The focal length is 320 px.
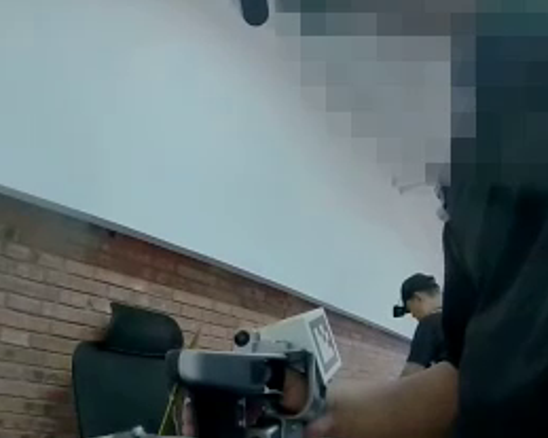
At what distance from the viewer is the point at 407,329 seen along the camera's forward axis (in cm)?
316.2

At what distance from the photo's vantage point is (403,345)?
3445mm

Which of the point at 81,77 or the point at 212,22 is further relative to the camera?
the point at 212,22

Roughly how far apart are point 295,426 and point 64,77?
1.248m

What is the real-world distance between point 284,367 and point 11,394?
39.64 inches

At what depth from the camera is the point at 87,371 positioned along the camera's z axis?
75.0 centimetres

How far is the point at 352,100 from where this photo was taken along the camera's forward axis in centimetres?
290.4

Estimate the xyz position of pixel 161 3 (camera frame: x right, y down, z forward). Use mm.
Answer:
(-463, -1118, 1459)

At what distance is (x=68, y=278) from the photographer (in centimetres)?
94.6

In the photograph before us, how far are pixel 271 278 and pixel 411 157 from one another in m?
2.551

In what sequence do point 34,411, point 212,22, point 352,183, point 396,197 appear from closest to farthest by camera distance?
1. point 34,411
2. point 212,22
3. point 352,183
4. point 396,197

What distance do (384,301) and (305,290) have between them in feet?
3.954

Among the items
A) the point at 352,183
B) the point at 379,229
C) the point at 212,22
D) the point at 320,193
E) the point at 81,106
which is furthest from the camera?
the point at 379,229

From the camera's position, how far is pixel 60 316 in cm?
88.8

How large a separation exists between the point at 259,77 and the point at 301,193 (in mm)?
723

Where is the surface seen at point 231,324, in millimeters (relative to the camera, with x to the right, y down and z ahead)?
(-185, 516, 1530)

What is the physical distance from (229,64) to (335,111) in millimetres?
1168

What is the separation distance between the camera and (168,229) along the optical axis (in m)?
1.176

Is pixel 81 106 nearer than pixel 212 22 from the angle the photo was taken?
Yes

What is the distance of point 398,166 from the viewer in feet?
11.993

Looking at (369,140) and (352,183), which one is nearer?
(352,183)

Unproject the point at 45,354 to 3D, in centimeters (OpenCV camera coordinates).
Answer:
(-73.7, 45.3, 80.9)

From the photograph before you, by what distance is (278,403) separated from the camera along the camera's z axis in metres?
0.276
